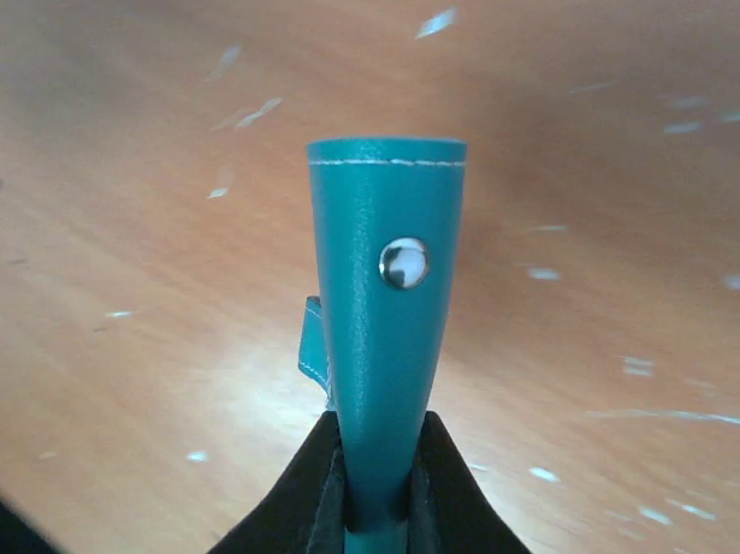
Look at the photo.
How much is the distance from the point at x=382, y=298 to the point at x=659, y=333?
15.3 cm
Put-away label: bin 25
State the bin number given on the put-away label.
The bin number is 25.
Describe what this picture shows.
A black gripper holds a teal, leather-like item with pale stitching and a shiny metal snap above a scuffed brown wood-look surface.
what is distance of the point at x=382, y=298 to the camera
6.4 cm
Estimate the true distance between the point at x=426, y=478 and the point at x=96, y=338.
23.1 cm
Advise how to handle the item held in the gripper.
Grip it gently but firmly so the soft material isn't creased or dropped.
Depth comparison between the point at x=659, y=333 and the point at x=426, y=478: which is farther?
the point at x=659, y=333
